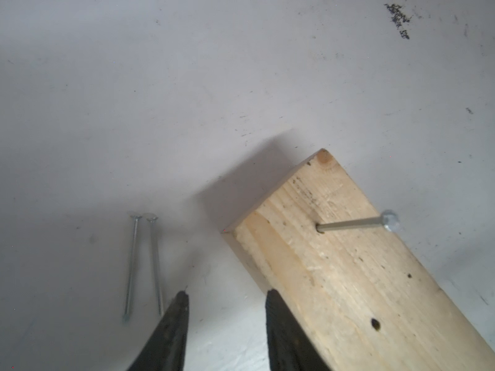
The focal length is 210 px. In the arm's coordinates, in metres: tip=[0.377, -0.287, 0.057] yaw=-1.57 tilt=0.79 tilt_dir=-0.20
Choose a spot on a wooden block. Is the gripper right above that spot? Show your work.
Wooden block: pixel (375, 313)
Where the gripper would land: (213, 284)
Error right in the image ≈ 0.080 m
Error up in the image ≈ -0.011 m
Image right, in the arm's axes = (cos(yaw), sin(yaw)) = (cos(-1.57), sin(-1.57)) = (0.001, -1.000)
Image up, in the arm's axes = (-sin(yaw), cos(yaw)) = (1.000, 0.001)
Move = error right * image right + error up * image up = 0.080 * (0.001, -1.000) + (-0.011) * (1.000, 0.001) = (-0.011, -0.080) m
Target = tip + move = (0.377, -0.287) + (-0.011, -0.080) = (0.366, -0.367) m
Distance to move = sqrt((-0.011)^2 + (-0.080)^2) = 0.081 m
Lined up (within 0.02 m)? 0.081 >= 0.02, so no
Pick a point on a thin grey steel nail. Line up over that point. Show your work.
Thin grey steel nail: pixel (135, 217)
Where the gripper would land: (213, 284)
Error right in the image ≈ -0.052 m
Error up in the image ≈ 0.039 m
Image right, in the arm's axes = (cos(yaw), sin(yaw)) = (cos(-1.57), sin(-1.57)) = (0.001, -1.000)
Image up, in the arm's axes = (-sin(yaw), cos(yaw)) = (1.000, 0.001)
Move = error right * image right + error up * image up = -0.052 * (0.001, -1.000) + 0.039 * (1.000, 0.001) = (0.039, 0.052) m
Target = tip + move = (0.377, -0.287) + (0.039, 0.052) = (0.416, -0.235) m
Distance to move = sqrt(0.039^2 + 0.052^2) = 0.065 m
Lined up to begin with (within 0.02 m)? 0.065 >= 0.02, so no
